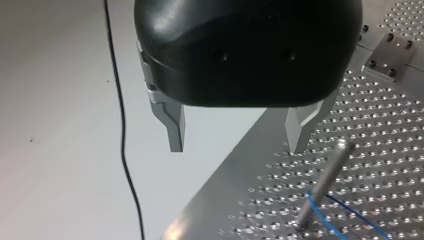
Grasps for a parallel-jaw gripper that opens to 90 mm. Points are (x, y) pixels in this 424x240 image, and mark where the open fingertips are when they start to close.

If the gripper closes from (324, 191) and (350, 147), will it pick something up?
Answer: Yes

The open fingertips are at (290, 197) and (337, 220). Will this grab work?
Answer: No

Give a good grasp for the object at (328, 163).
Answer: [[309, 161], [353, 182]]

